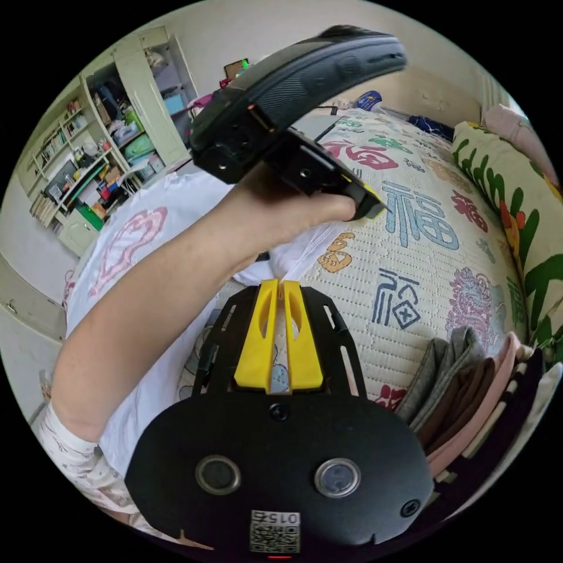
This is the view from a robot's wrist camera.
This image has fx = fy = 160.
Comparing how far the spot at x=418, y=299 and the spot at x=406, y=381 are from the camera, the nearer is the spot at x=406, y=381.
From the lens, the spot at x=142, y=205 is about 0.544 m away.
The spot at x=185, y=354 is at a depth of 0.243 m.
